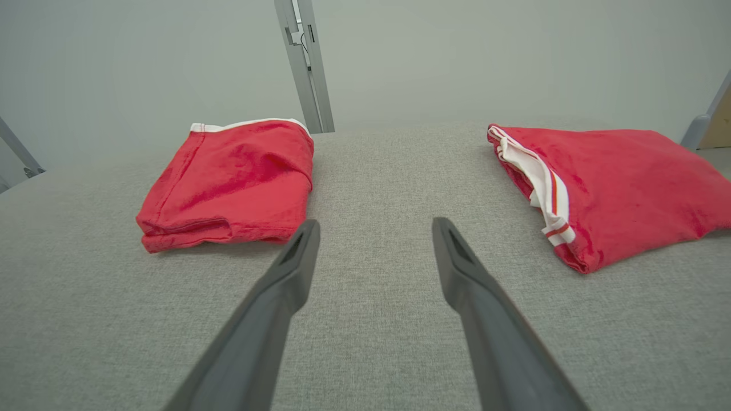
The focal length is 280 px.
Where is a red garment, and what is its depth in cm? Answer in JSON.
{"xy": [227, 197], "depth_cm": 26.3}
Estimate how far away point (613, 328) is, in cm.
16.8
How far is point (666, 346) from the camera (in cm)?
15.7
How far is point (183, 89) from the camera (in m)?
0.735
